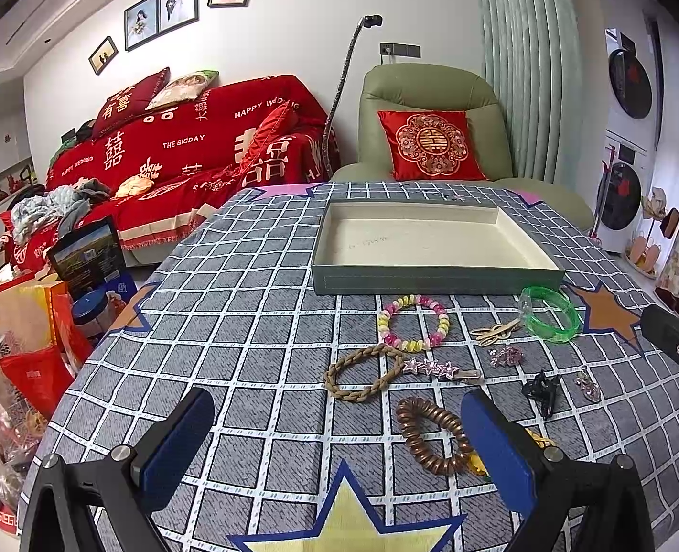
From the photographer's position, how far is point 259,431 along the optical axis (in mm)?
173

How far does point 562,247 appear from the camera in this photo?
1.298 ft

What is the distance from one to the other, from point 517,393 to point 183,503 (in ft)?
0.82

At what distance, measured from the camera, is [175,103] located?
4.569ft

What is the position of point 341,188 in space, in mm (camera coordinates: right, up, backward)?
(6, 195, -635)

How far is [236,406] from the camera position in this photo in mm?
192

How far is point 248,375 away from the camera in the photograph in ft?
0.71

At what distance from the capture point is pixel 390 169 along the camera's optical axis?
1197 millimetres

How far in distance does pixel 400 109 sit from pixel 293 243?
45.90 inches

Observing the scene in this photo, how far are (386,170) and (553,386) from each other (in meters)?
1.14

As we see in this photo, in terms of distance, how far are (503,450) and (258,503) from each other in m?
0.14

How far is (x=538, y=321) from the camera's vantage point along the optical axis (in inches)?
9.03

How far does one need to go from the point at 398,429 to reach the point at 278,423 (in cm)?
8.2

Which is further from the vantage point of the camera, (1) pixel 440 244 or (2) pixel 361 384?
(1) pixel 440 244

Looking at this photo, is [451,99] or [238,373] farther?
[451,99]

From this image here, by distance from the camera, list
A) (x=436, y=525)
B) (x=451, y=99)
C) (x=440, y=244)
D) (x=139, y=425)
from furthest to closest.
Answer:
(x=451, y=99), (x=440, y=244), (x=139, y=425), (x=436, y=525)

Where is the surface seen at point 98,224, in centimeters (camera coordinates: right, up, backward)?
(-53.9, 13.2, -49.4)

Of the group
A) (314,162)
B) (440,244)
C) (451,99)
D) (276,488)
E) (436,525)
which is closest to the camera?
(436,525)

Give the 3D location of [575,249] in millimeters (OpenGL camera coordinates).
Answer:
(412, 59, -394)

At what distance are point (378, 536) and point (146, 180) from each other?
194.2cm

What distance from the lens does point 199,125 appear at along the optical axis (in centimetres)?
146.8

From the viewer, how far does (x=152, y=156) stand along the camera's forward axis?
150.8cm

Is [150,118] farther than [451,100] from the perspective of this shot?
Yes
